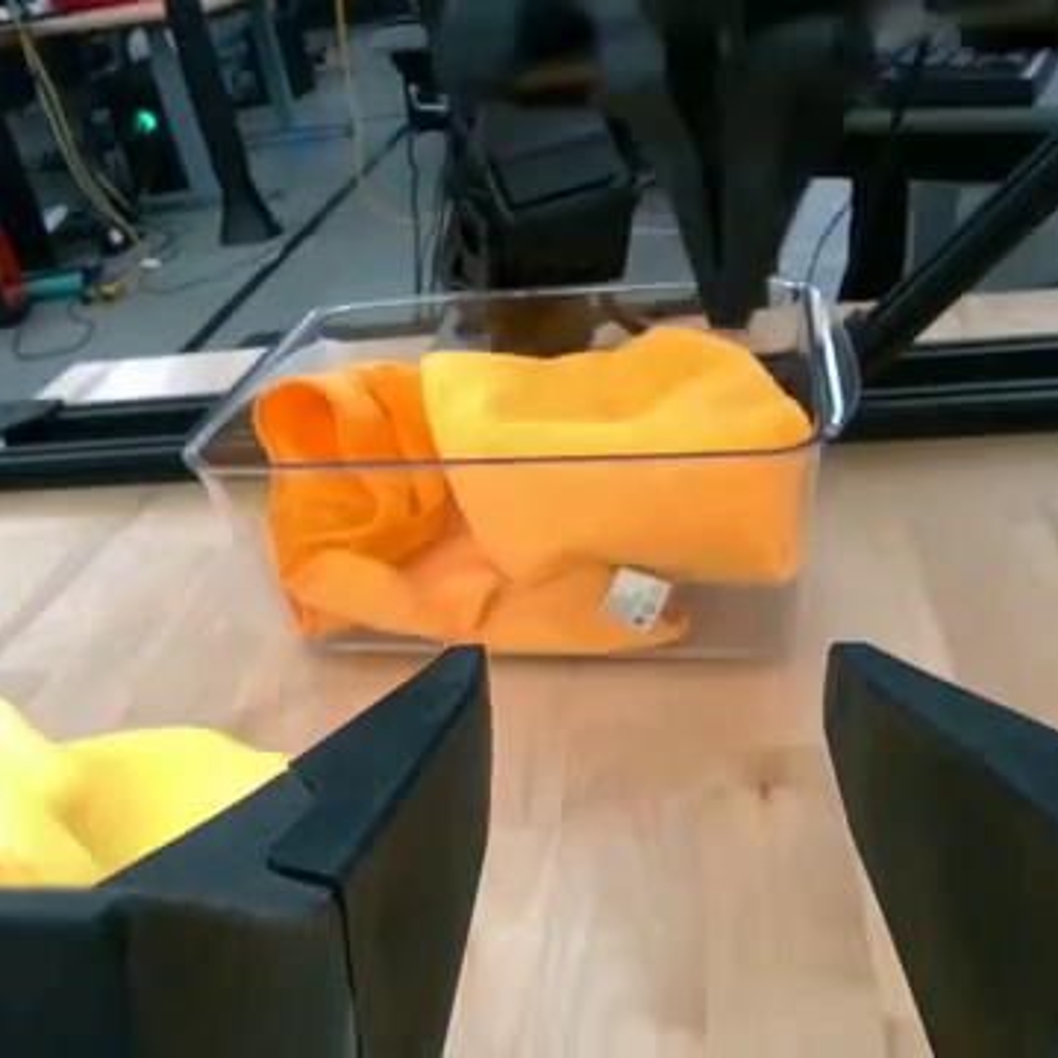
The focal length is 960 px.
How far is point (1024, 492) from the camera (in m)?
0.44
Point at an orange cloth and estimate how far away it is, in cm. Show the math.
Location: (427, 548)
Edge pixels: (267, 531), (807, 469)
Size in pixels = sqrt((807 - 267)^2 + (531 - 469)^2) = 544 px
Actual size ≈ 20.7 cm
Depth = focal length * actual size / size in pixels = 960 * 20.7 / 544 = 36.5 cm
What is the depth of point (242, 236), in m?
3.92
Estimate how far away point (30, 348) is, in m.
3.21
